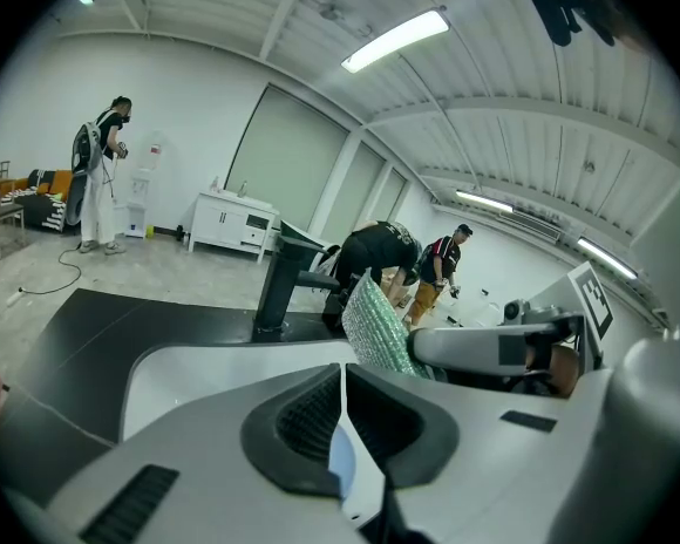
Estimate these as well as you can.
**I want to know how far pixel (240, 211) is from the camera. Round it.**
1.93m

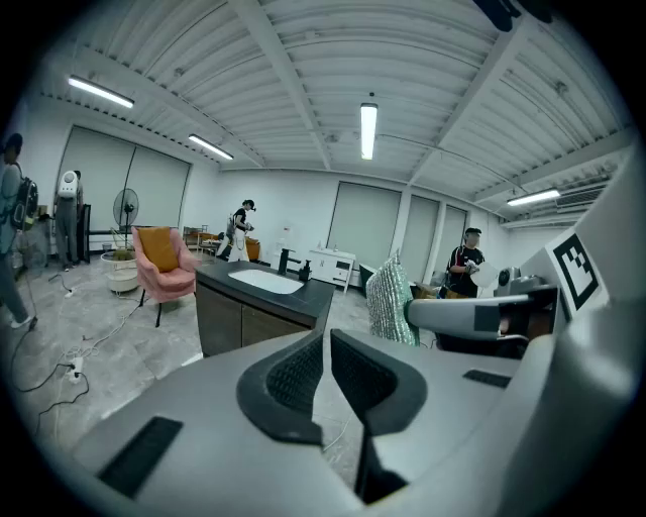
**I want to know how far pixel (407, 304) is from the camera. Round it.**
0.12m

